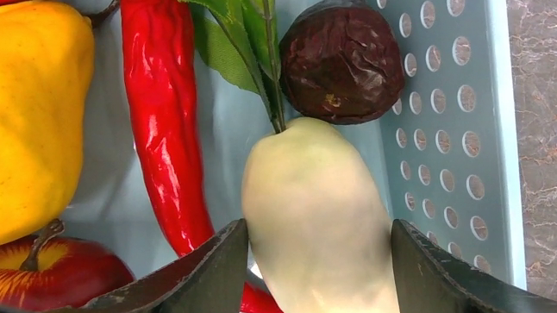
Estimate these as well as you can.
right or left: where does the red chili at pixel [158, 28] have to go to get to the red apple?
left
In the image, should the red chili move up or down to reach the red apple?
down
